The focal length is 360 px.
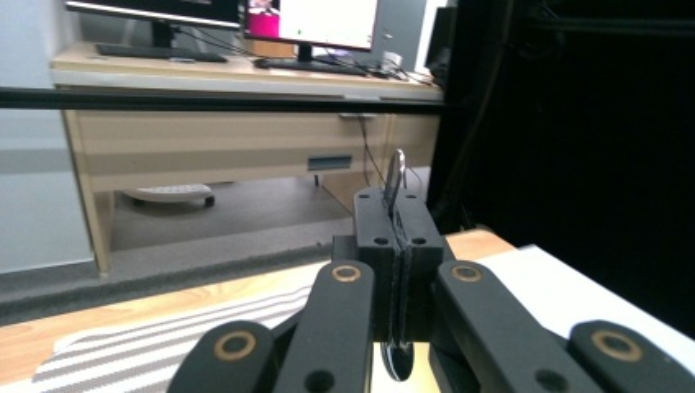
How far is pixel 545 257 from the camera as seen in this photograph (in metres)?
0.56

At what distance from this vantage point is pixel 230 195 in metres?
1.92

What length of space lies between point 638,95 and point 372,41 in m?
1.04

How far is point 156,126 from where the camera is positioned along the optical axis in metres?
1.16

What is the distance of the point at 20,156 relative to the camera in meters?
1.00

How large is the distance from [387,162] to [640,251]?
990mm

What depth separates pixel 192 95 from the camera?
93.9 centimetres

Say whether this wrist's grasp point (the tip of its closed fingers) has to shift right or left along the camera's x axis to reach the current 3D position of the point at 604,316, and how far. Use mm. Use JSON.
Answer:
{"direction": "right", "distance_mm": 314}

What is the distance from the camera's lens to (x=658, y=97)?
1017 mm

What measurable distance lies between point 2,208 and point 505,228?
5.823ft

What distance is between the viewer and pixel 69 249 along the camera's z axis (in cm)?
117.8

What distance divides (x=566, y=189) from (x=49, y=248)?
177.5 cm

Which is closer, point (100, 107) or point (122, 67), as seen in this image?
point (100, 107)

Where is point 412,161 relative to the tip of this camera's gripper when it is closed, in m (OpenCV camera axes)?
(0.304, -0.181, 1.645)

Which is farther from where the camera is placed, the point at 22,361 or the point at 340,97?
the point at 340,97

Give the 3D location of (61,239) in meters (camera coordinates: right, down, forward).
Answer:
(-0.938, 0.142, 1.150)

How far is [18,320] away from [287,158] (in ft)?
3.18

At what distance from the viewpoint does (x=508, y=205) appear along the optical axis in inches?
59.82

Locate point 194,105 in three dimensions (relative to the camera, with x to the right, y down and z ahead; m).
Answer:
(-0.399, -0.235, 0.915)

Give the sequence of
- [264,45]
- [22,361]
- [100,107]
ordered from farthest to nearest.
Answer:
[264,45]
[100,107]
[22,361]

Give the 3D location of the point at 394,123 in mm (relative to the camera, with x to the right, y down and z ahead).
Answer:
(205, -328, 1602)

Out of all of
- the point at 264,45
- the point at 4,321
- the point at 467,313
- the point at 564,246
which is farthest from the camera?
the point at 264,45

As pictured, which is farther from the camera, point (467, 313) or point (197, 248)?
point (197, 248)

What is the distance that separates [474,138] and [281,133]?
0.75m

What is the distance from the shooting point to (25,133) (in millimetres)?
988

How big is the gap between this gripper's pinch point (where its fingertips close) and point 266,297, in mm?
348

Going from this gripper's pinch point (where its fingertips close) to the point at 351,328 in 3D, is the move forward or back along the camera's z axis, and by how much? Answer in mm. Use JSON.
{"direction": "back", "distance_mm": 57}
